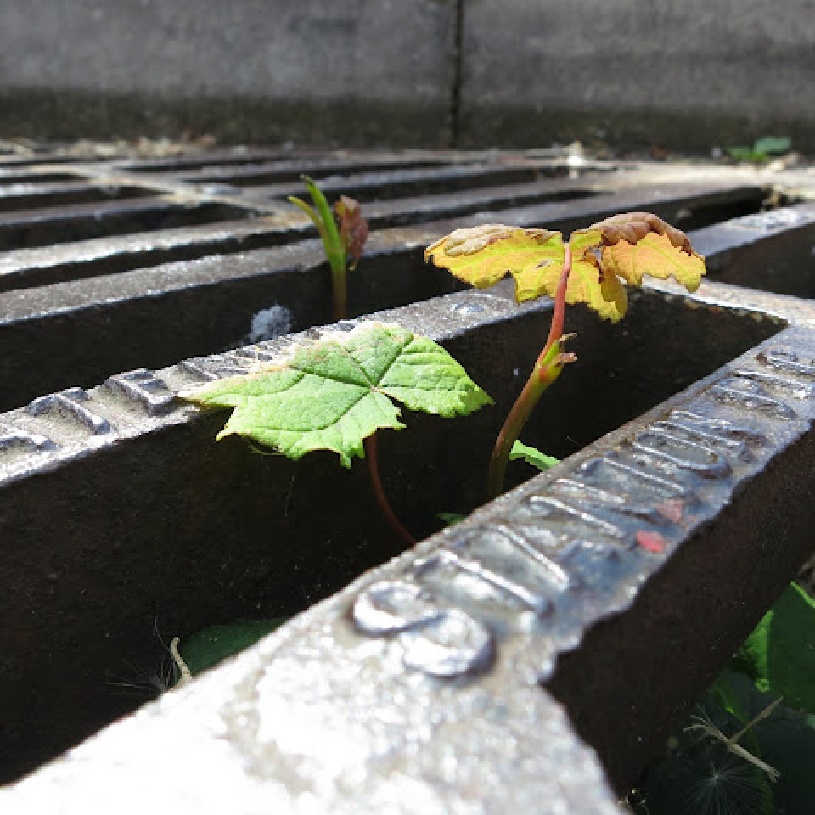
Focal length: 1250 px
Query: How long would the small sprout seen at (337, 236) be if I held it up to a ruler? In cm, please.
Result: 4.0 cm
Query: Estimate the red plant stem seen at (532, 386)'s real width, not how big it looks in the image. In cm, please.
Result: 0.4 cm
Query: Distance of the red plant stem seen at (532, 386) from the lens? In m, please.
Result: 0.237 m
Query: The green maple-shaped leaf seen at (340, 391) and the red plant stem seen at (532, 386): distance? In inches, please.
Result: 1.4 in
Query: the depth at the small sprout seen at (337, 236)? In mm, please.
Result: 337 mm
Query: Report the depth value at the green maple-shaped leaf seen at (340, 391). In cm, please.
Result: 23.7 cm
